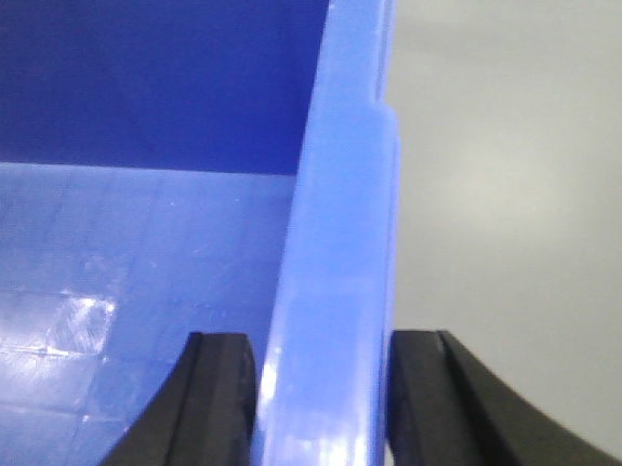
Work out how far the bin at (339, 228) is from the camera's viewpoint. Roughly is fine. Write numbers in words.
one hundred thirteen millimetres

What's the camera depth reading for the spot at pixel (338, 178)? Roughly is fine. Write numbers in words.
one hundred six millimetres

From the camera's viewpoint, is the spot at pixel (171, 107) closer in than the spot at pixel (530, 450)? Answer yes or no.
no

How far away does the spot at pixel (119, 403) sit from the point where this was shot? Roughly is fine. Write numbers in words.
two hundred seventy-one millimetres

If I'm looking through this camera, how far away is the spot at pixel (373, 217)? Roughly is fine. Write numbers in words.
one hundred sixteen millimetres

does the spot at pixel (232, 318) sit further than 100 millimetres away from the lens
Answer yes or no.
yes

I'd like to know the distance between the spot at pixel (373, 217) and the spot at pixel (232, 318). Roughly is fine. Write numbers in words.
one hundred eighty millimetres

